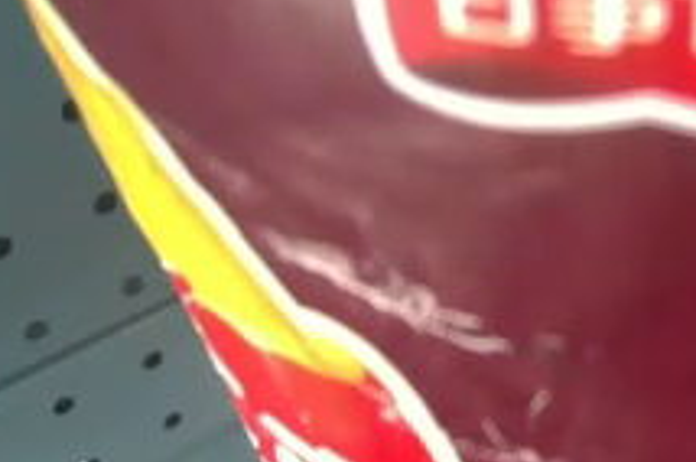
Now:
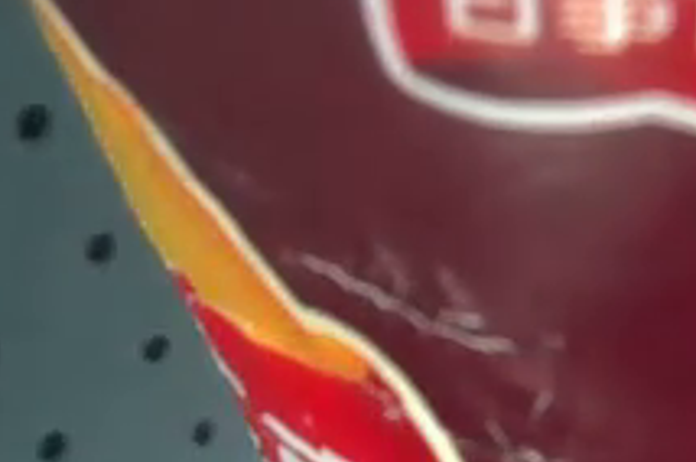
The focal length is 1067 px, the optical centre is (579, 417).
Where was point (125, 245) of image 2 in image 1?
out of view
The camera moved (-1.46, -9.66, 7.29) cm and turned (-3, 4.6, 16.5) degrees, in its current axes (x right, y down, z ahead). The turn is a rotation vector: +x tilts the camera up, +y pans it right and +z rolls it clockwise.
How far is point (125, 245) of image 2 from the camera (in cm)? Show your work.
Same point in image 1: out of view, so can't triangulate
Depth by eye ≈ 17.4 cm
